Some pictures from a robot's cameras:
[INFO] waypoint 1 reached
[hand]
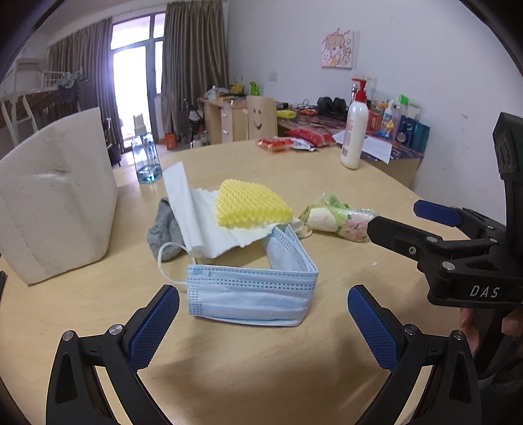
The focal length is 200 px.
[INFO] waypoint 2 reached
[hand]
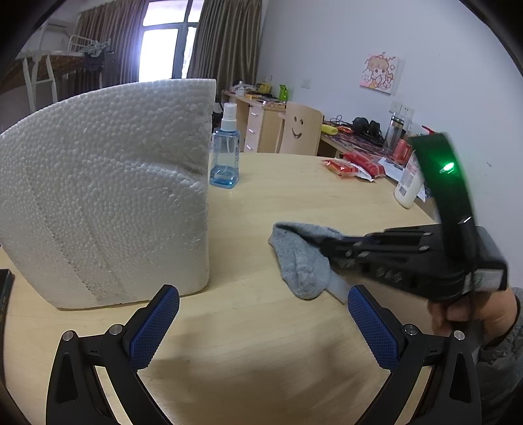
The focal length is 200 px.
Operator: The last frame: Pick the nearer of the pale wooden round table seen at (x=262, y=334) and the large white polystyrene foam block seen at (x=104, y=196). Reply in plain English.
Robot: Going with the large white polystyrene foam block.
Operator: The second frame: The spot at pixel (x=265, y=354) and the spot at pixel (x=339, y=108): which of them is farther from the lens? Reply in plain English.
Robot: I think the spot at pixel (x=339, y=108).
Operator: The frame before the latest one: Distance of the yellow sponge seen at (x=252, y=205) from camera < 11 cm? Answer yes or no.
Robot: No.
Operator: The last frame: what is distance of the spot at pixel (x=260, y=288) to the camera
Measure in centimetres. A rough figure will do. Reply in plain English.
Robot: Estimated at 18 cm.
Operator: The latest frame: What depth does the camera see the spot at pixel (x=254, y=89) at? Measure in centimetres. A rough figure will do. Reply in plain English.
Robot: 218 cm, roughly.
